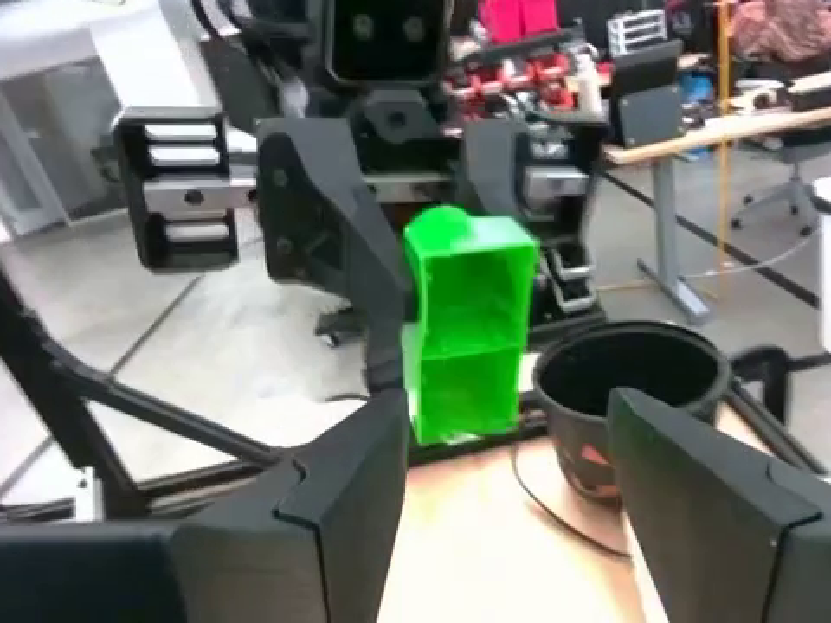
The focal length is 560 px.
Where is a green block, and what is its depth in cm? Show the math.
Pixel: (464, 324)
Endpoints: (470, 213), (473, 436)
Size in the image = sqrt((473 - 470)**2 + (436 - 213)**2) = 223 px
Real size ~ 6.4 cm
Depth = focal length * real size / size in the image = 560 * 6.4 / 223 = 16.1 cm
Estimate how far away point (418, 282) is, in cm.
14.6
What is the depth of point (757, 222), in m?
3.044
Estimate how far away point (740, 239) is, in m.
2.924
